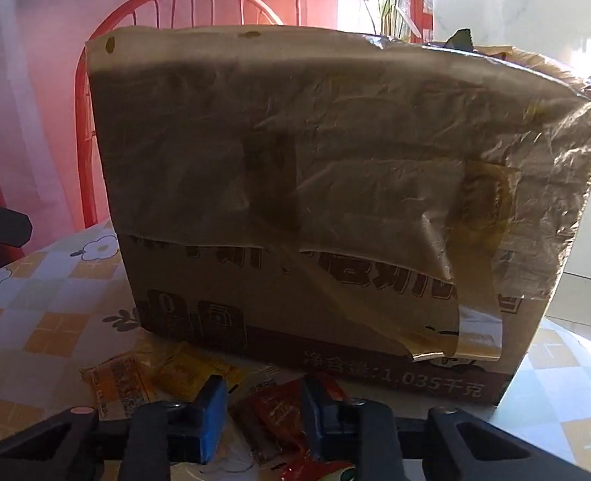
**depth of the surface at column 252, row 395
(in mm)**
Roughly 263 mm from the viewpoint.

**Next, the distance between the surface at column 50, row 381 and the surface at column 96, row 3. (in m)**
It's about 0.455 m.

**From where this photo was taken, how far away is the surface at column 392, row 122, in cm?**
Roughly 18.4 cm.

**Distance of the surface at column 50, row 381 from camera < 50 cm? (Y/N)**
Y

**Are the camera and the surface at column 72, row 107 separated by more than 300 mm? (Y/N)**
Y

